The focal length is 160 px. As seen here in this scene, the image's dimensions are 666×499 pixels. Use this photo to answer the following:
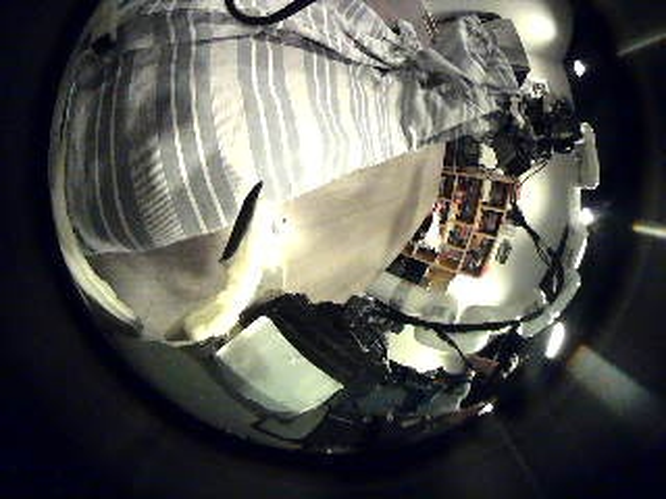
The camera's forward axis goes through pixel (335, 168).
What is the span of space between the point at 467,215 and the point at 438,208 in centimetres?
85.9

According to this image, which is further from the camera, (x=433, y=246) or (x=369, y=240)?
(x=433, y=246)

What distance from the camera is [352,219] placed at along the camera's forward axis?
22.4 cm

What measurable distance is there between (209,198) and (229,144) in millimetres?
37

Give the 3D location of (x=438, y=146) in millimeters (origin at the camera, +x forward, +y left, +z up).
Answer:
(613, -450, 96)

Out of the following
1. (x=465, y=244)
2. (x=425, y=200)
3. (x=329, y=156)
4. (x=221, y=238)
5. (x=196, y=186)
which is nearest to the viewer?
(x=196, y=186)

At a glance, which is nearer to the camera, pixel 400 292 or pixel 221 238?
pixel 221 238

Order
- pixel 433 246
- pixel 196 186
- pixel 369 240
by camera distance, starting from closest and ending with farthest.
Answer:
pixel 196 186
pixel 369 240
pixel 433 246

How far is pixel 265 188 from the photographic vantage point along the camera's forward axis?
4.33 inches

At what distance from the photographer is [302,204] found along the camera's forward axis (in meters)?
0.159

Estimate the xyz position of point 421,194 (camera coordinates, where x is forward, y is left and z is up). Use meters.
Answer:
(0.485, -0.288, -0.088)

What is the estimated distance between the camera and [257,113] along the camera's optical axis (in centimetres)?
10.2

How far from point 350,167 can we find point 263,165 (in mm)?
100

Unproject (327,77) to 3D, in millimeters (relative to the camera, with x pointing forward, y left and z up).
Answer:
(143, 8, 90)

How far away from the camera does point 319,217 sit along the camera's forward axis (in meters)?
0.178

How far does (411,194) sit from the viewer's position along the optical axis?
0.401 metres

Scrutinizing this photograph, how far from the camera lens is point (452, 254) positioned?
6.389 ft

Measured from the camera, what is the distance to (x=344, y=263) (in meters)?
0.227

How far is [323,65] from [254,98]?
7.9 cm

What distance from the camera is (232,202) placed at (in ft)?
0.289

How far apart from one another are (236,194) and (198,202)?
0.025 metres

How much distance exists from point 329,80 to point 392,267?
2502mm

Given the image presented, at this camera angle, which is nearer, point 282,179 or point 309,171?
point 282,179
